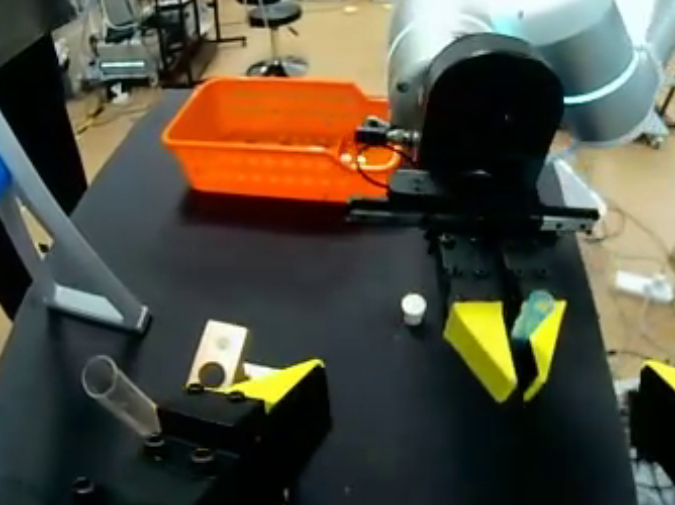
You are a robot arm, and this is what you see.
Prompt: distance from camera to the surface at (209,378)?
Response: about 302 millimeters

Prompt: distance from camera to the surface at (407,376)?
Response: about 375 millimeters

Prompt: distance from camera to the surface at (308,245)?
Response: about 483 millimeters

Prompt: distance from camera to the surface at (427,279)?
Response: about 443 millimeters

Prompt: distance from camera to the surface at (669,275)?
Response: about 1263 millimeters

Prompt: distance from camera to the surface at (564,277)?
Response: about 426 millimeters

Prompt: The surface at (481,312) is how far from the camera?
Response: about 169 millimeters

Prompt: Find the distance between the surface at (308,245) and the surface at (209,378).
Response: about 217 millimeters

